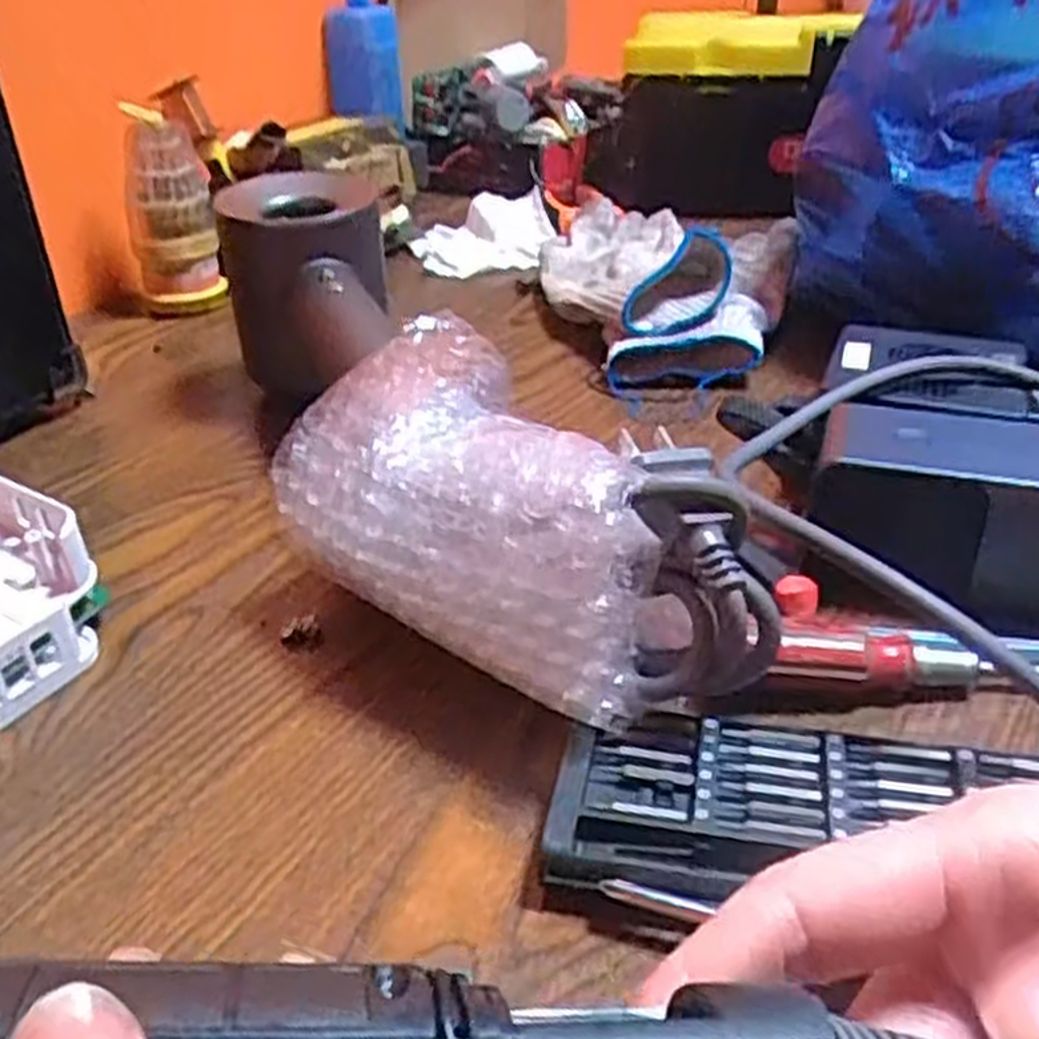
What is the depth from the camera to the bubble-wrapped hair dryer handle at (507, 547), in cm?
32.6
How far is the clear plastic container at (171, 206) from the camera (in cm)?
60.7
